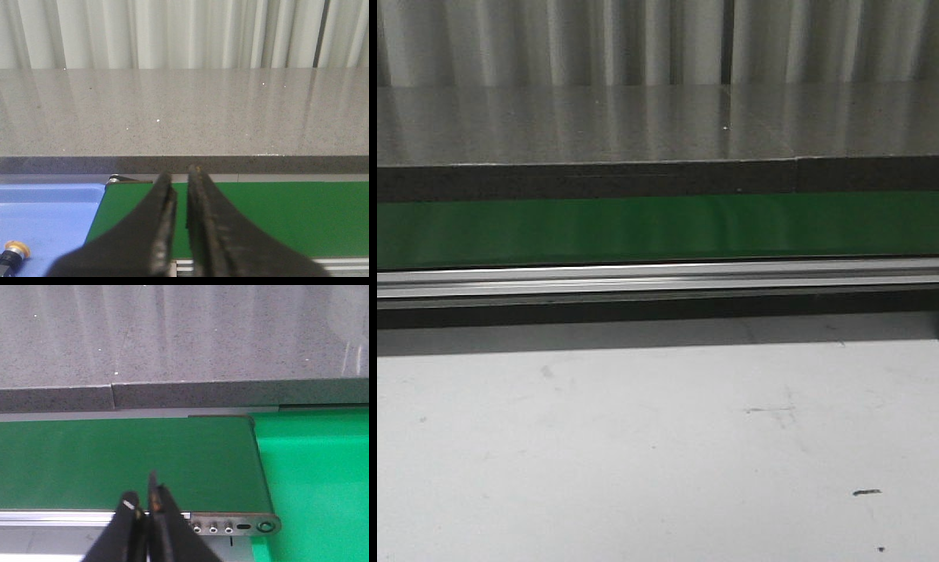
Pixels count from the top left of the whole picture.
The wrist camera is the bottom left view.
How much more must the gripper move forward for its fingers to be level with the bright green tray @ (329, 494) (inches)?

About 11.6 inches

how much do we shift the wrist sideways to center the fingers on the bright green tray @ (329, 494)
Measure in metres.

Right by 0.217 metres

